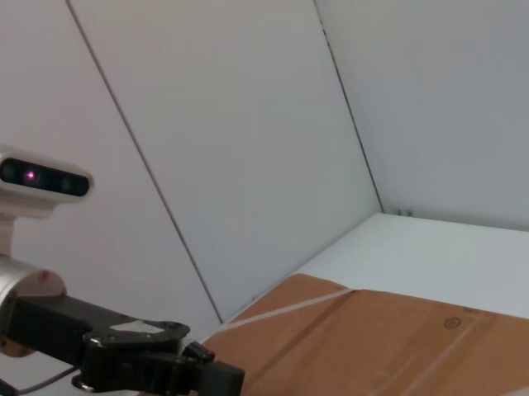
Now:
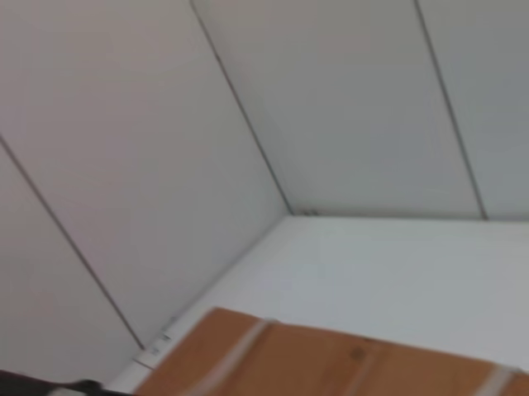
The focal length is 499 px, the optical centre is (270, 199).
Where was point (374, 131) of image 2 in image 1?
[489, 134]
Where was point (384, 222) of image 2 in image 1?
[486, 232]
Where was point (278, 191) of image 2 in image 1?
[370, 187]
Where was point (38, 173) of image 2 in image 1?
[148, 142]
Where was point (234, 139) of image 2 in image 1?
[333, 128]
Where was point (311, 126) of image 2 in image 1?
[417, 122]
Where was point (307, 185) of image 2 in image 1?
[404, 183]
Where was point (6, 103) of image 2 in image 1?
[127, 72]
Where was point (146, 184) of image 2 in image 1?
[244, 164]
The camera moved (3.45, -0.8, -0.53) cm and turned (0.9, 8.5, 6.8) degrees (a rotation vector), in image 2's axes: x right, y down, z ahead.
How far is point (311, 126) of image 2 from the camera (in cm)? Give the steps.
In image 1: (417, 122)
Lens distortion: small
With the camera's turn undone = (417, 122) rotated by (-0.9, -8.5, -6.8) degrees = (330, 120)
Shift in x = 330 - 311 = 19 px
Pixels from centre = 330 - 270 = 60 px
Depth = (focal length · move right - pixels from centre · move ahead) / shift = (499 · 3.45 - 60 · (-0.53)) / 19 = (1721.55 - (-31.8)) / 19 = 1753.35 / 19 = 92.3 cm
